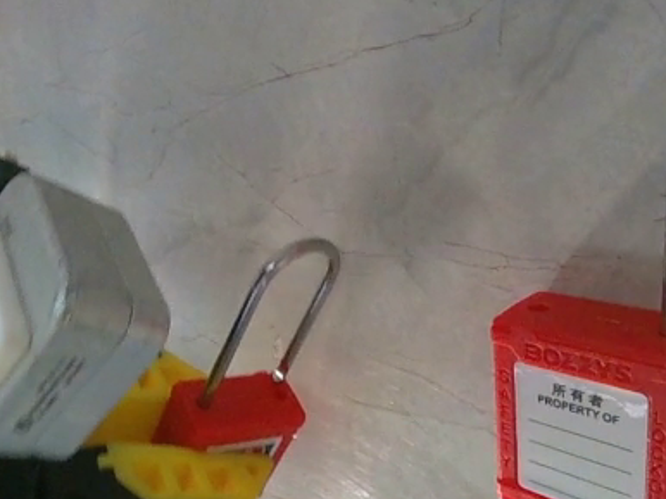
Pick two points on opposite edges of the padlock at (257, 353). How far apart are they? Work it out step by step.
Physical size: about 6.6 cm
Edge pixels: (220, 450), (302, 241)
Size in the image = sqrt((302 - 220)^2 + (450 - 241)^2) = 225 px
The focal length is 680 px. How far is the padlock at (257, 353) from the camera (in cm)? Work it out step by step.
Depth = focal length * physical size / size in the image = 680 * 6.6 / 225 = 19.9 cm
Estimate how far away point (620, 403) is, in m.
0.124
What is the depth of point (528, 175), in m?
0.144
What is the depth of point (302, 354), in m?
0.223
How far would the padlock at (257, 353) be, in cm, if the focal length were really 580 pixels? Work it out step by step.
Depth = focal length * physical size / size in the image = 580 * 6.6 / 225 = 17.0 cm
